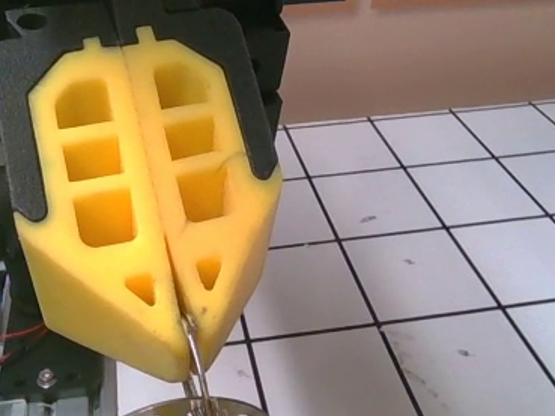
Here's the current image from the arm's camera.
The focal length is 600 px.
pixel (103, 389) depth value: 39.4 cm
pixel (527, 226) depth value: 56.3 cm
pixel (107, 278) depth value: 10.0 cm
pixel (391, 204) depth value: 58.0 cm
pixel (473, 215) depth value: 57.2 cm
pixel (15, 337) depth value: 40.9 cm
